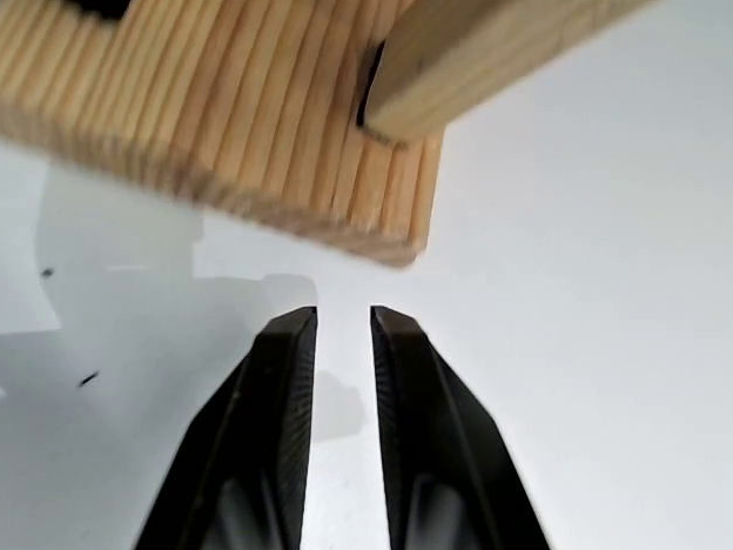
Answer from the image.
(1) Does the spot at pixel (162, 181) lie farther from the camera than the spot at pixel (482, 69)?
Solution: Yes.
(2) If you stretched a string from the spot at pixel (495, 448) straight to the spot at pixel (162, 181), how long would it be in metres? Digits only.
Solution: 0.121
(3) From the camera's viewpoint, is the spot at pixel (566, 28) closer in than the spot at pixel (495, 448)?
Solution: No.
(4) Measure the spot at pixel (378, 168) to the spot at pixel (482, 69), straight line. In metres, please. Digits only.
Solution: 0.045
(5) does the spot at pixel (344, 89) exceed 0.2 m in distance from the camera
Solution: No.
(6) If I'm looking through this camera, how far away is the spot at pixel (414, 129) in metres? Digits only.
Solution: 0.125
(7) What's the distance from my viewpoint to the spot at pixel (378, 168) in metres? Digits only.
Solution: 0.130
